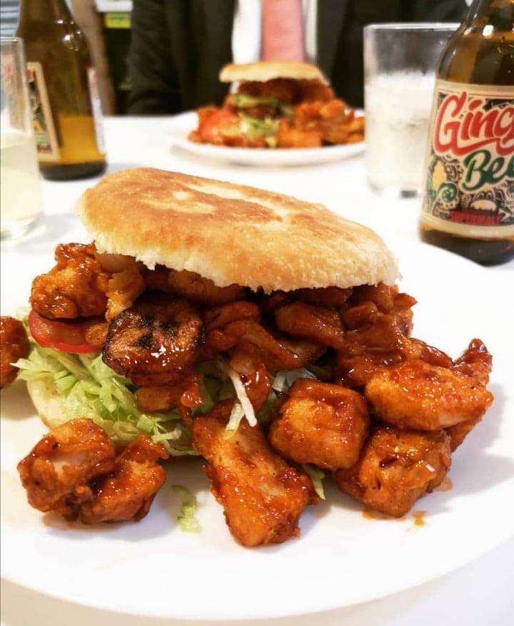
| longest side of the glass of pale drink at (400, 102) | 12.5 cm. |
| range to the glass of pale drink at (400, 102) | 63.8 cm. |
